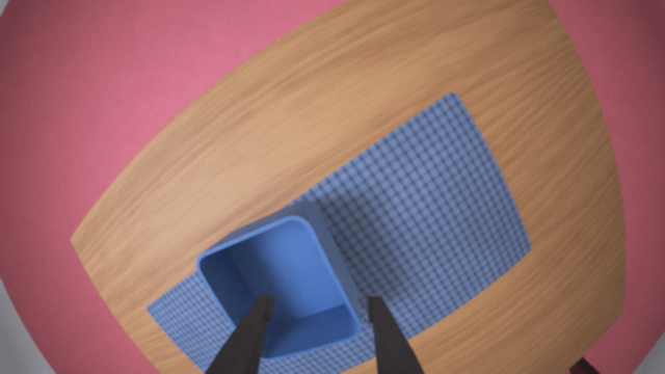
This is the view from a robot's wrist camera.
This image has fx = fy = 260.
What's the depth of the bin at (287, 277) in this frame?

30.9 cm

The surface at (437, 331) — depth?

32.1 cm

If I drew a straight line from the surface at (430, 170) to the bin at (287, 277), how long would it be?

21.5 cm

